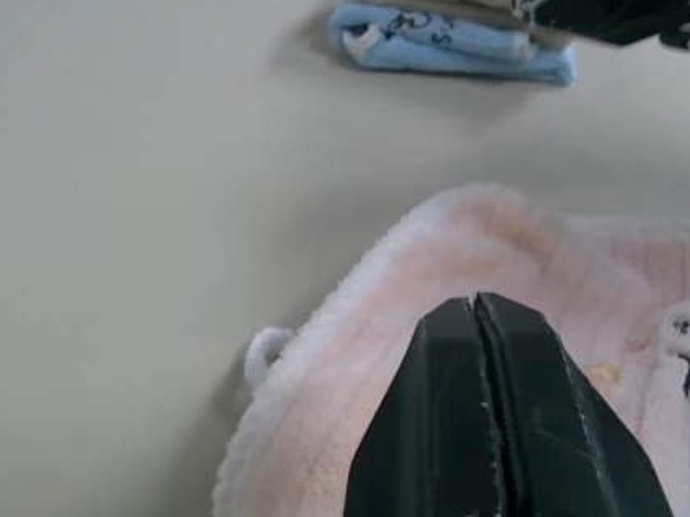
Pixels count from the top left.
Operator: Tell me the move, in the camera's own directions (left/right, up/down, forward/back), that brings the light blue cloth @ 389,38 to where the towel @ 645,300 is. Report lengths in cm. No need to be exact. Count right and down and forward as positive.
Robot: [10, 16, -21]
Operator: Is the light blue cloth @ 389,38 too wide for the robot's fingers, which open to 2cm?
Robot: Yes
